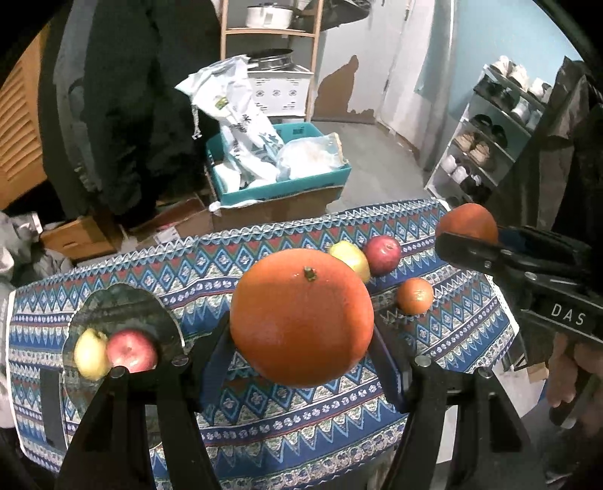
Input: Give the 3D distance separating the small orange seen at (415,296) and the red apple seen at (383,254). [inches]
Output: 3.4
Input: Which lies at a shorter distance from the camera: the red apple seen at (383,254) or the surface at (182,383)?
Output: surface at (182,383)
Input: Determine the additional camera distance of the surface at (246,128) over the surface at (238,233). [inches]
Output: 3.2
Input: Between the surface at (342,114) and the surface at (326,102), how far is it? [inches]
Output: 7.2
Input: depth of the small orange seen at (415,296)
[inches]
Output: 13.2
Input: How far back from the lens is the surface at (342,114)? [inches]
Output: 61.6
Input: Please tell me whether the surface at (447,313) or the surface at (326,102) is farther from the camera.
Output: surface at (326,102)
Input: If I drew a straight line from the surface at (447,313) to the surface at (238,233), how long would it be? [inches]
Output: 16.3
